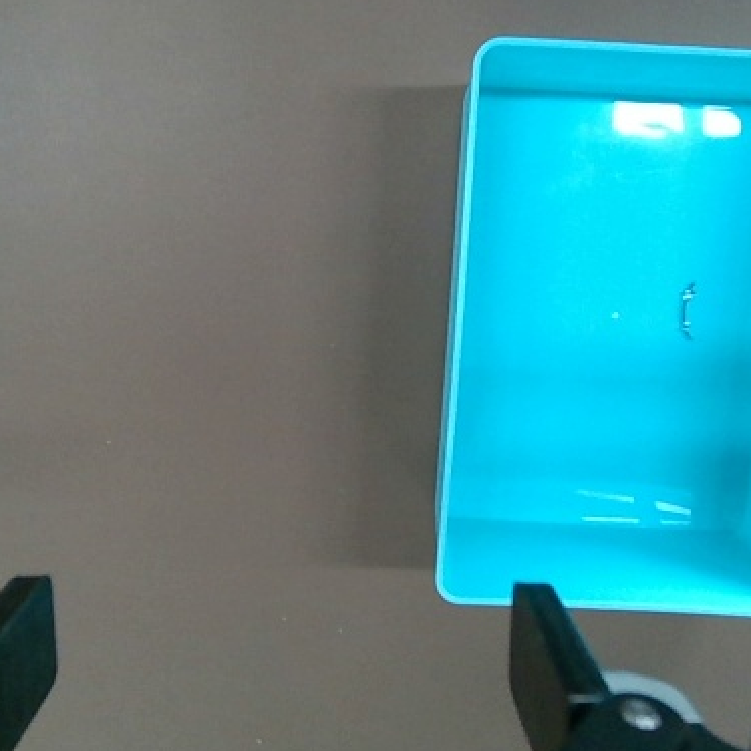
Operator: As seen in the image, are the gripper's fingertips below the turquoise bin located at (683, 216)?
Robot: Yes.
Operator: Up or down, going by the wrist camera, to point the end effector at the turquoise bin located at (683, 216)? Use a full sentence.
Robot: To point straight at the turquoise bin, the robot's hand shifts in its camera picture up.
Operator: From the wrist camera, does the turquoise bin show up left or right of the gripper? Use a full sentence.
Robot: Relative to the end effector, the turquoise bin falls on the right.
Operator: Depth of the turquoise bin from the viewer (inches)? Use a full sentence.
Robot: In camera coordinates, the turquoise bin has a depth of 20.4 in.
